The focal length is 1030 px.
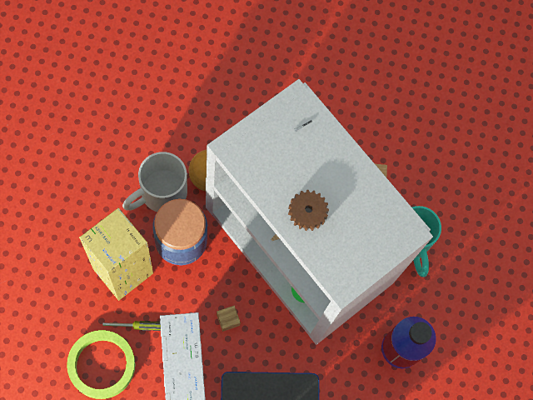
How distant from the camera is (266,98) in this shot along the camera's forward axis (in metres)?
1.696

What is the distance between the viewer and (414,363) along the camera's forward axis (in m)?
1.541

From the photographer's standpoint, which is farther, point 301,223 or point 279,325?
point 279,325

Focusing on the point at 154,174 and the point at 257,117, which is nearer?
the point at 257,117

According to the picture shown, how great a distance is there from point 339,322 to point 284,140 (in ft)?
1.013

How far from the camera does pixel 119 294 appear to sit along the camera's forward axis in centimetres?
155.3

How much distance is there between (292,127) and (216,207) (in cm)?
27.9

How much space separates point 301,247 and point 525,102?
59.7 centimetres

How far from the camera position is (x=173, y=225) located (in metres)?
1.516

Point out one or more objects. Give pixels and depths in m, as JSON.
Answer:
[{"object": "cube", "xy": [228, 318], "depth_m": 1.559}, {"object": "jar", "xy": [180, 232], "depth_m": 1.514}]

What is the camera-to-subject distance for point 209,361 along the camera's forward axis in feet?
5.141

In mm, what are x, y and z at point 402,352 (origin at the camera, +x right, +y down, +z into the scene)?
(195, 219, 1482)

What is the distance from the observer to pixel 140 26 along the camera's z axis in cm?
171.9

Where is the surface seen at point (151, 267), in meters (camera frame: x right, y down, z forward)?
(-0.173, 0.101, 1.553)

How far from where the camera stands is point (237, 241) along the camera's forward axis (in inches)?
63.20

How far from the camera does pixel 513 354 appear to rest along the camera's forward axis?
159.9 cm

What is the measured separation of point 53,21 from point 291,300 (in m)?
0.610

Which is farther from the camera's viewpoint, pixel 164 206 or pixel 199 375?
pixel 164 206
